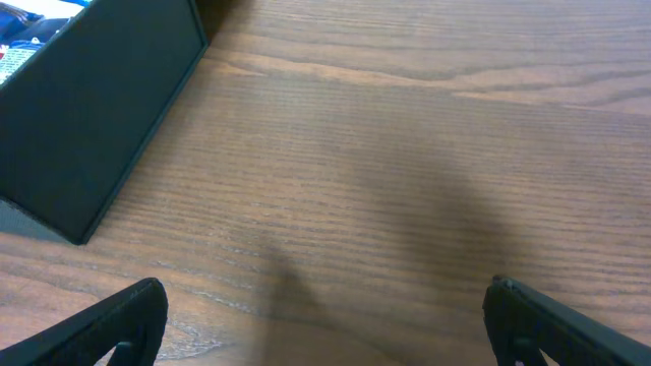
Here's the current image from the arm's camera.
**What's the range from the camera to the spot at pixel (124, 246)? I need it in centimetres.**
about 17.2 centimeters

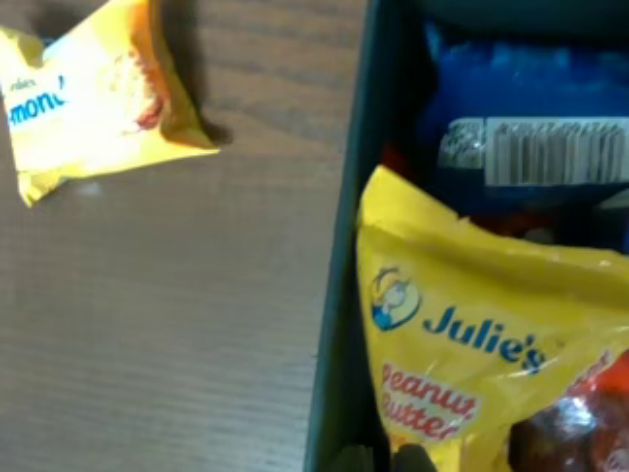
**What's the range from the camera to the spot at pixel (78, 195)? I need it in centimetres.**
about 24.1 centimeters

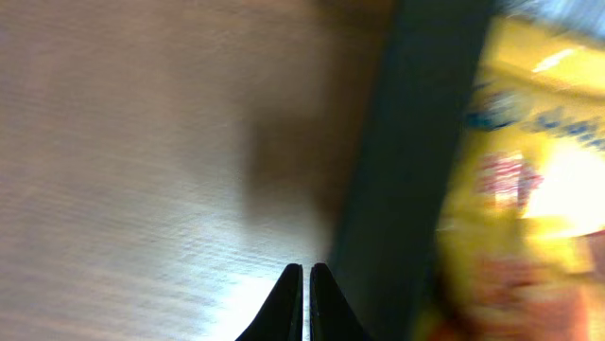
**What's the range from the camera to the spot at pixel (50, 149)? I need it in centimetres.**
about 13.5 centimeters

